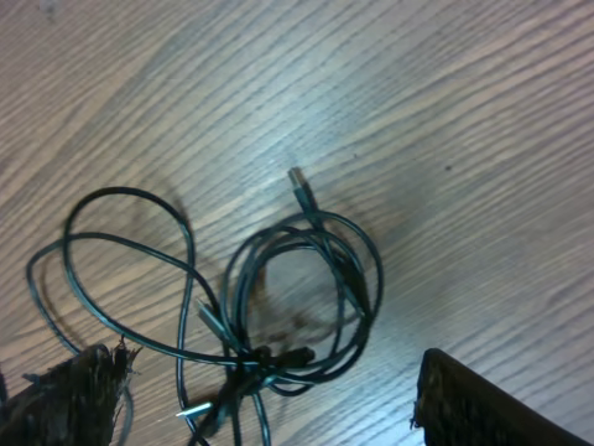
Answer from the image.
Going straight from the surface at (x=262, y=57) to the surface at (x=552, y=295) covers 0.252 meters.
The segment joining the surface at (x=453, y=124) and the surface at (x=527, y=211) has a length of 0.075 meters.
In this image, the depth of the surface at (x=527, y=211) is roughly 0.271 meters.
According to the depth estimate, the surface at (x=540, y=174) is 0.268 meters from the camera.
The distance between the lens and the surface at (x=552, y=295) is 0.276 meters.
